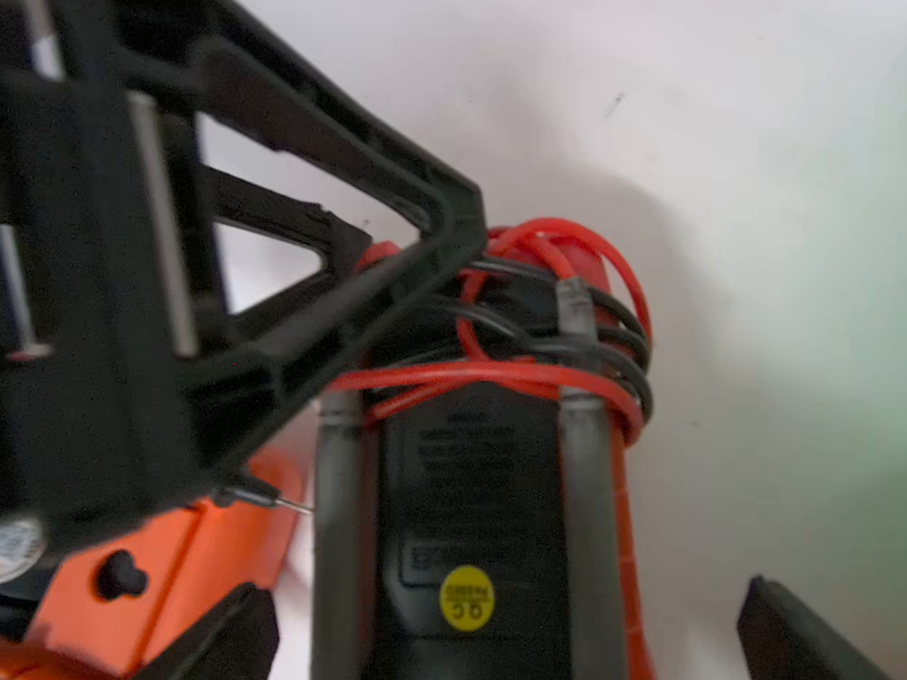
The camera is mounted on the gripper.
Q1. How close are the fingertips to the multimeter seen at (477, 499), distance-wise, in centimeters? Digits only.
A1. 2.0

